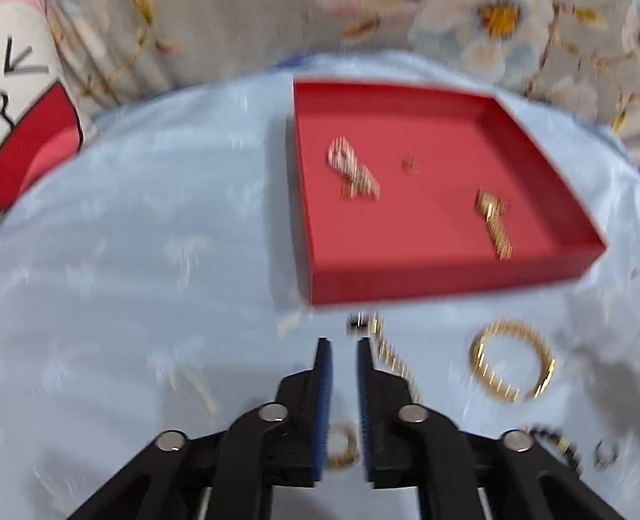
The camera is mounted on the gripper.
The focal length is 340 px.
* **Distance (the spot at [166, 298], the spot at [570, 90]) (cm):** 65.0
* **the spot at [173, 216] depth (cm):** 27.0
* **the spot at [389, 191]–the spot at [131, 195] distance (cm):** 24.2
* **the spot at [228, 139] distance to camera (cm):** 34.2
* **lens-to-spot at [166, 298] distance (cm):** 21.3
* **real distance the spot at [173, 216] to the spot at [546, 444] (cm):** 32.3
